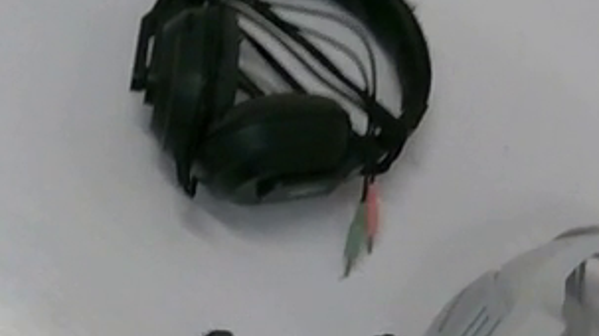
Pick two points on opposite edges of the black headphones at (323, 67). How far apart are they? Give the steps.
Real size ≈ 18.0 cm
Opposite edges: (132, 77), (429, 63)
Size in pixels = √((429 - 132)² + (77 - 63)²) = 297 px
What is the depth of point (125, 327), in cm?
41.3
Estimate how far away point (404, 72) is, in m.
0.489
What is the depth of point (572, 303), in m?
0.398
